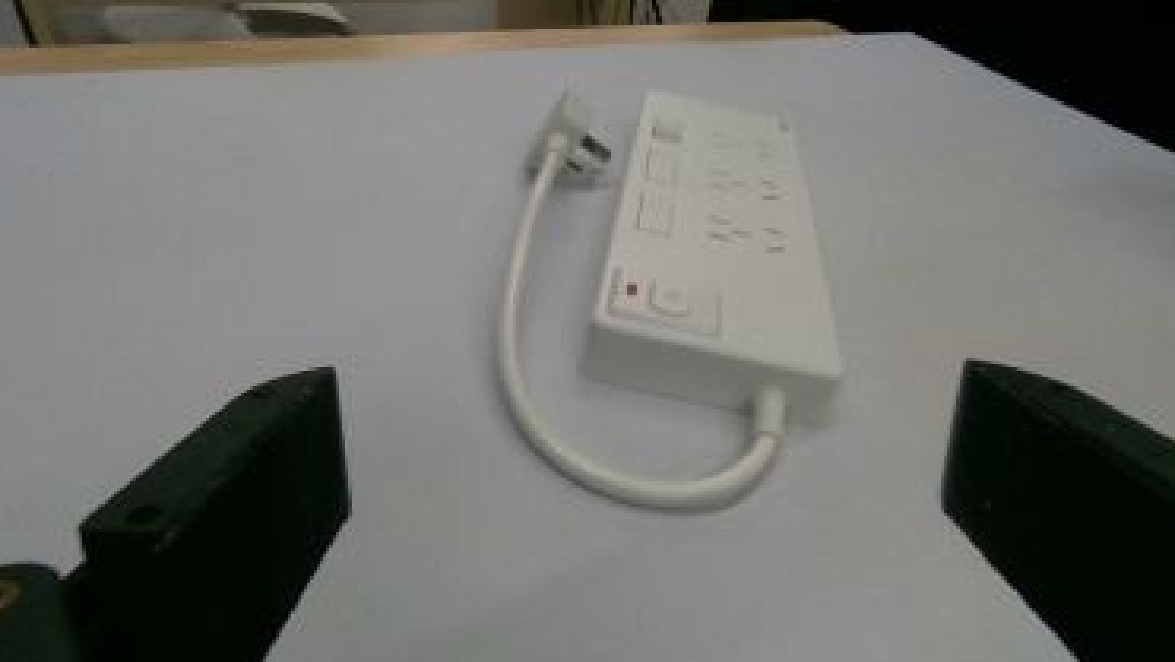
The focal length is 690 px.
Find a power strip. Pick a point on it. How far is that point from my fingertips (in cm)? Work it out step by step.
Where the fingertips would meet: at (632, 400), depth ≈ 11.4 cm
Power strip: at (714, 315), depth ≈ 23.5 cm
Ahead = object depth − fingertip depth = 23.5 − 11.4 = 12.1 cm
Right of the fingertips ≈ 3.8 cm
Down from the fingertips ≈ -2.1 cm
Distance = √(ahead² + right² + down²) = √(12.1² + 3.8² + (-2.1)²) = 12.9 cm
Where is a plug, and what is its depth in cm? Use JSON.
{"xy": [565, 125], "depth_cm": 31.6}
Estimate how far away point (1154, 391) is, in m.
0.286
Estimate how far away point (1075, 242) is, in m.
0.379
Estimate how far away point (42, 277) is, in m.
0.238
